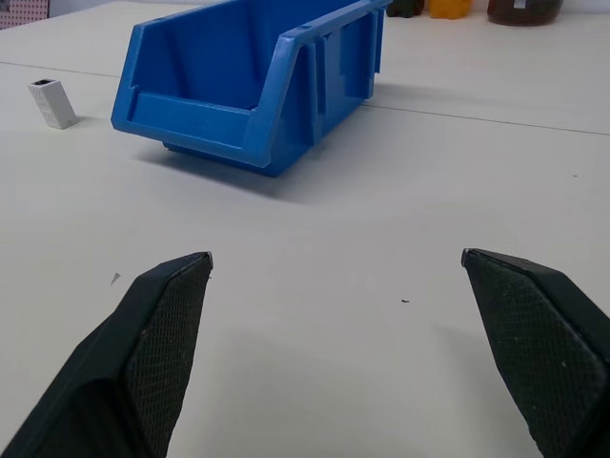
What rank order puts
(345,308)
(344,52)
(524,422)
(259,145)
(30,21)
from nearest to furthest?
(524,422) < (345,308) < (259,145) < (344,52) < (30,21)

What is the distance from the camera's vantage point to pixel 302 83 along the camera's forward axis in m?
0.21

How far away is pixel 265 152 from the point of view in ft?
0.62

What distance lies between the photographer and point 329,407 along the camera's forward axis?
10.8cm

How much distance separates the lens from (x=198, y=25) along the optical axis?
25.8 centimetres

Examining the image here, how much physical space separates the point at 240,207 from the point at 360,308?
0.306 feet

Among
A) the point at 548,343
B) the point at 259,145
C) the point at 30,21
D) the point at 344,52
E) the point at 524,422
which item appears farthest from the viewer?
the point at 30,21

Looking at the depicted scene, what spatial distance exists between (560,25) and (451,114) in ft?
1.00

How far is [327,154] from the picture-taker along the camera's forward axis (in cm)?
24.2

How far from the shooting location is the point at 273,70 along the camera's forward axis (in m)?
0.19

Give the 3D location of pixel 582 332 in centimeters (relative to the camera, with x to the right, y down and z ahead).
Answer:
(4.6, 1.7, 6.1)

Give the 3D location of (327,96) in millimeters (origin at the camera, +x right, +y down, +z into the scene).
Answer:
(17, -83, 237)

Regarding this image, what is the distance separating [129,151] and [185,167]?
55 millimetres

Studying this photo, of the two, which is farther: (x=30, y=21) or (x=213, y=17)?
(x=30, y=21)

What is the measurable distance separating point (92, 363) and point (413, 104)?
0.953 feet

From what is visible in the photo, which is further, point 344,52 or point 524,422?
point 344,52

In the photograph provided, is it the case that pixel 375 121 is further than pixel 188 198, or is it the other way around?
pixel 375 121

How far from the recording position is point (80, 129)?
0.30 meters

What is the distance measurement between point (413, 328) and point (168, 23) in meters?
0.23

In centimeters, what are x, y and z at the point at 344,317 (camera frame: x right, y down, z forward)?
(1.6, 3.2, 13.8)

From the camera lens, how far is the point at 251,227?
19.0cm

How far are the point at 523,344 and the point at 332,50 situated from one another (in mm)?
198

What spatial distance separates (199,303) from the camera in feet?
0.31
